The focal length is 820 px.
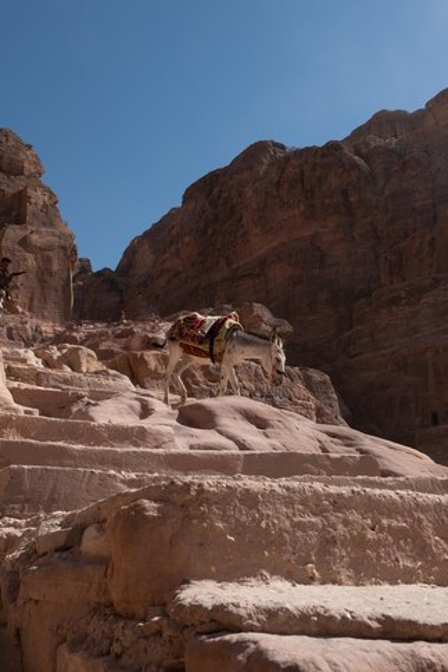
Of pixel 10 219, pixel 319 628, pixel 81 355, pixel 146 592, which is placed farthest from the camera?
pixel 10 219

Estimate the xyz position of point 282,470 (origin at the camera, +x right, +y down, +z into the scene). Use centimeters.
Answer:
(46, 106, 640)

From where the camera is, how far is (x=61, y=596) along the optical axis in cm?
302

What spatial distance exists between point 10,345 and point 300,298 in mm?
24797

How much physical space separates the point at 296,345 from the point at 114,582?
37.4 meters

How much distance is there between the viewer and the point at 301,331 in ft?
132

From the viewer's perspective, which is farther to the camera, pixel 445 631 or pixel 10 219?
pixel 10 219

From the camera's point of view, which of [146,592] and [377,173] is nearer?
[146,592]

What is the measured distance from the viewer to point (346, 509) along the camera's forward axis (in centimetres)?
307

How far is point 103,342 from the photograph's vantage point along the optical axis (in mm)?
24874

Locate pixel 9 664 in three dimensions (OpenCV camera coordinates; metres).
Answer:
(-0.87, 1.32, 3.27)

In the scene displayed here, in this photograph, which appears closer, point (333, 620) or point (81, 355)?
point (333, 620)

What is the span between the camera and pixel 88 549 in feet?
10.0

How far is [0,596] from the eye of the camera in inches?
138

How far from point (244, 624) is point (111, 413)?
267 inches

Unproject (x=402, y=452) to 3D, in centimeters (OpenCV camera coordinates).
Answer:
(202, 132, 920)

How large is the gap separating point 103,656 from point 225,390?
10508 mm

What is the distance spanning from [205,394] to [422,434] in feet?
37.2

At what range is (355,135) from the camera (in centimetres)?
5707

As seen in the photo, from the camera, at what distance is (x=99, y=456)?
5653 millimetres

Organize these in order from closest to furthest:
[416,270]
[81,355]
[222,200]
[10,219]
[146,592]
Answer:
1. [146,592]
2. [81,355]
3. [10,219]
4. [416,270]
5. [222,200]

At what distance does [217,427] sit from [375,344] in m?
28.4

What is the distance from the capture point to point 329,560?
9.58 ft
